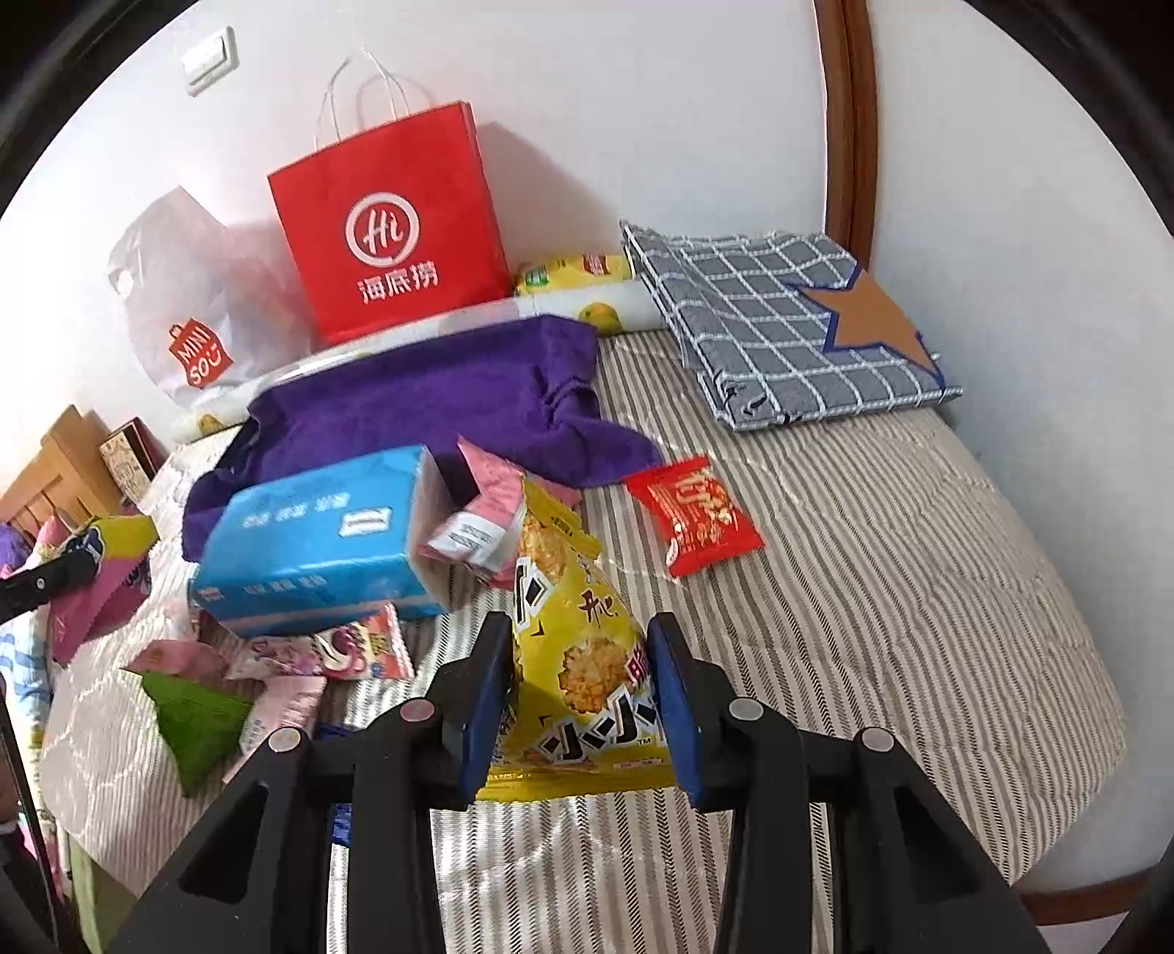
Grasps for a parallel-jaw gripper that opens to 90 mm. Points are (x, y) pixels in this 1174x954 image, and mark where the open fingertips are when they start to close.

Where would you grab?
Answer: [[641, 535], [737, 502]]

